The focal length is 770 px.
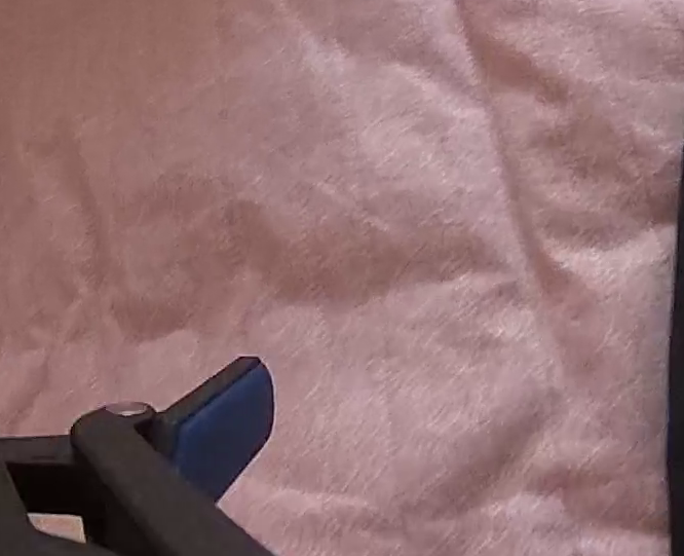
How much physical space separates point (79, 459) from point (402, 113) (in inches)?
12.90

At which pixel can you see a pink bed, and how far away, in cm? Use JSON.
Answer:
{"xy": [325, 107], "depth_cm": 40.5}

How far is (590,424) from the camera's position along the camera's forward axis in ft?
1.05

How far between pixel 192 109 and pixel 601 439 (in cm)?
27.8

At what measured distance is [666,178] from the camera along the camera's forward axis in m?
0.34

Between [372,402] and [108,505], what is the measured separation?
268mm

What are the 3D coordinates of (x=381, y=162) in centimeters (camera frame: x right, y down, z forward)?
(2.0, -5.8, 38.9)

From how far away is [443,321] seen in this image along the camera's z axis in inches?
14.10

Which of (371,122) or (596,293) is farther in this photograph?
(371,122)

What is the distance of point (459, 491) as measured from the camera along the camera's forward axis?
325 millimetres

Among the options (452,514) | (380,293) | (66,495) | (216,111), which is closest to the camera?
(66,495)

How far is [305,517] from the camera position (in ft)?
1.08

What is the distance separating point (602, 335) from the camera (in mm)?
331

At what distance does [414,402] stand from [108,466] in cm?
26.4

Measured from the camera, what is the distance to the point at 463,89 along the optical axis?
39.4 centimetres

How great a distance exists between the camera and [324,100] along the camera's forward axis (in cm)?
40.7

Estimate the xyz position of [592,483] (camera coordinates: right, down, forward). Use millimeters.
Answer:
(104, 91, 313)

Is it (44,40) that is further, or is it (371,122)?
(44,40)
